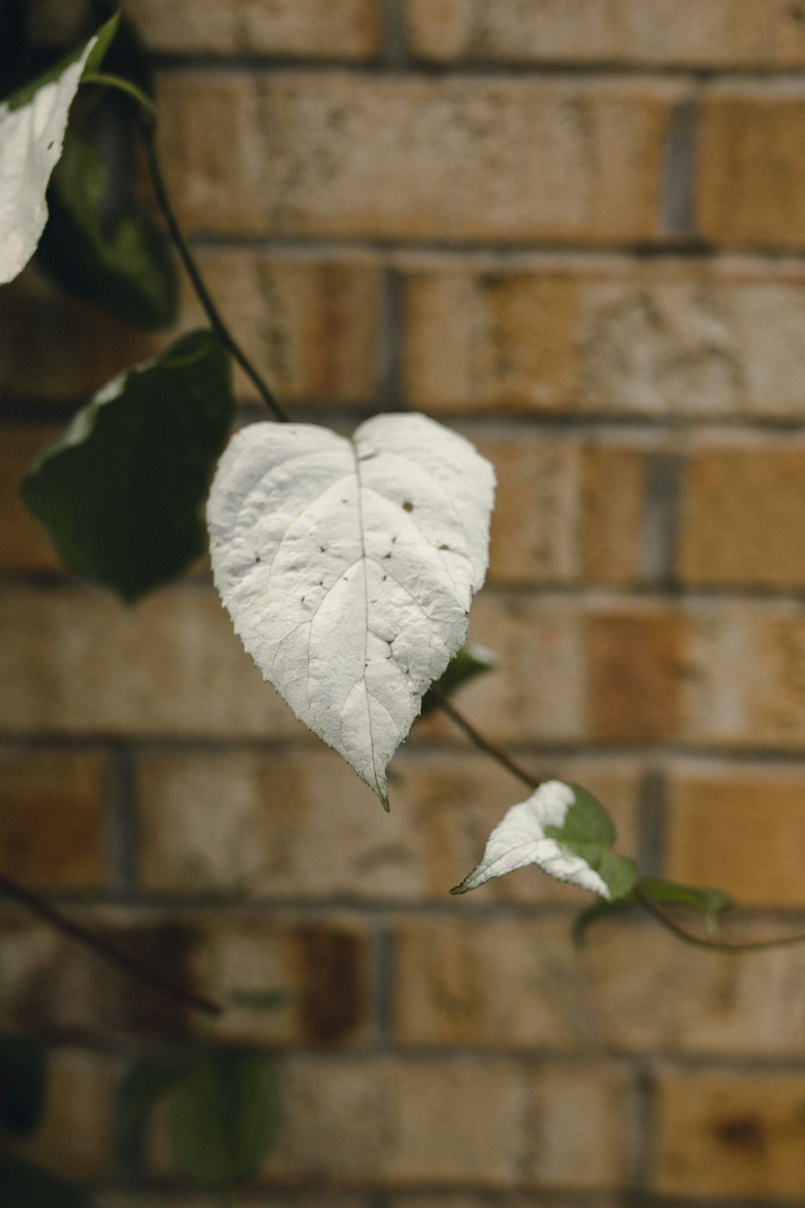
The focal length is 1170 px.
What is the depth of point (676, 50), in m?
0.459
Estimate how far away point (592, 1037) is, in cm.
53.1
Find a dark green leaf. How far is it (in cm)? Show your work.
Pixel: (138, 469)
Opposite edges: (82, 572), (210, 333)
Size in the image = √((210 − 82)² + (572 − 333)²) = 271 px
Actual size ≈ 9.3 cm
Distance from the camera = focal length × actual size ÷ size in the image = 1170 × 9.3 ÷ 271 = 40.2 cm
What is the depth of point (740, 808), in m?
0.509
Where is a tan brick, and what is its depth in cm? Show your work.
Pixel: (418, 156)
Opposite edges: (164, 149), (657, 159)
Size in the image = √((657 − 164)² + (159 − 149)²) = 493 px
Actual size ≈ 19.8 cm
Distance from the camera = focal length × actual size ÷ size in the image = 1170 × 19.8 ÷ 493 = 47.0 cm
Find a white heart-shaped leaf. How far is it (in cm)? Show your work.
Pixel: (352, 567)
Opposite edges: (342, 436), (385, 802)
Size in the image = √((385 − 342)² + (802 − 436)²) = 369 px
Actual size ≈ 9.3 cm
Distance from the camera = focal length × actual size ÷ size in the image = 1170 × 9.3 ÷ 369 = 29.5 cm
